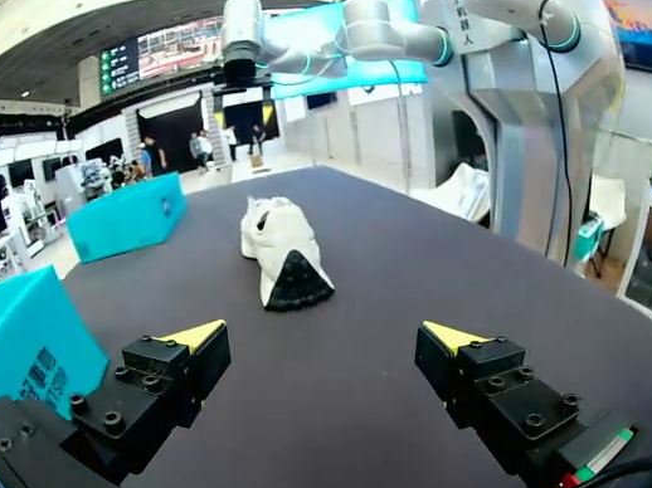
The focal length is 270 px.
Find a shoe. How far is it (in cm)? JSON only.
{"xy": [280, 245], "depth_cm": 28.9}
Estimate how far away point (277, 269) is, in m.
0.296
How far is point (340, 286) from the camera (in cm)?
35.5
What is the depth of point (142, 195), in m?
0.531
